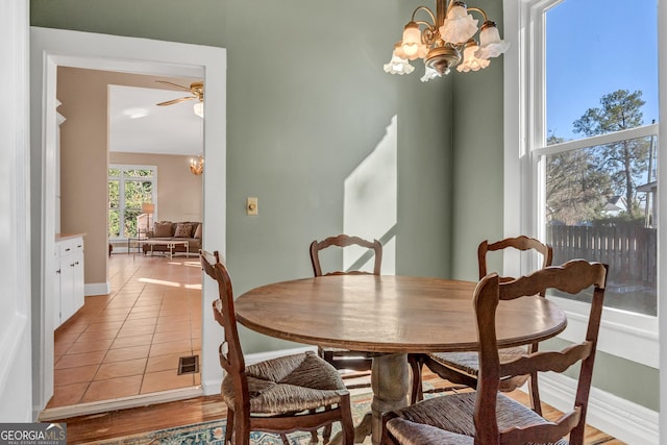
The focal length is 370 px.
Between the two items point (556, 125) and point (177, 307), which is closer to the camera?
point (556, 125)

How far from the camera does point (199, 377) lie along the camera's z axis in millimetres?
2580

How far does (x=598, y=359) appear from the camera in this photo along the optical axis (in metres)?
2.06

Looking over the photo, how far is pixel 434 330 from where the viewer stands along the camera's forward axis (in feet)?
3.56

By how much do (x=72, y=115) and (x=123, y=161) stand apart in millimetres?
6517

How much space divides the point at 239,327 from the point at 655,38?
282 cm

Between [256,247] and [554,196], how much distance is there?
200cm

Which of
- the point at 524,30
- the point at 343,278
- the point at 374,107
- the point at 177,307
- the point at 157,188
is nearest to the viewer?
the point at 343,278

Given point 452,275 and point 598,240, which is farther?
point 452,275

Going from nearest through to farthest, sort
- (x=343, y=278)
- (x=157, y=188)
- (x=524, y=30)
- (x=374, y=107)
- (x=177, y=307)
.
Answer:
(x=343, y=278), (x=524, y=30), (x=374, y=107), (x=177, y=307), (x=157, y=188)

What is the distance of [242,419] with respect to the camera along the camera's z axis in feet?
4.04

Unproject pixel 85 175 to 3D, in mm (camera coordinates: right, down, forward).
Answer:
(-3237, -613, 4895)

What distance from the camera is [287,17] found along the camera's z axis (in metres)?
2.69

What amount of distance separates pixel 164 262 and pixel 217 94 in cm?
723

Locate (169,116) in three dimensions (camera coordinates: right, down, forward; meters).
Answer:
(-3.13, -2.03, 7.13)

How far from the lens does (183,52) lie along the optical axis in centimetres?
237

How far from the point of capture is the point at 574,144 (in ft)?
7.32

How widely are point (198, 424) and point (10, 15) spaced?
196 cm

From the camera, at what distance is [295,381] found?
4.82ft

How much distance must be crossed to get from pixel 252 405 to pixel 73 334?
306cm

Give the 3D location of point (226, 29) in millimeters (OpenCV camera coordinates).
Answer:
(-717, -1295, 2514)

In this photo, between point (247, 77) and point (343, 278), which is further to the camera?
point (247, 77)

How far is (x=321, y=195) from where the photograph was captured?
280 cm
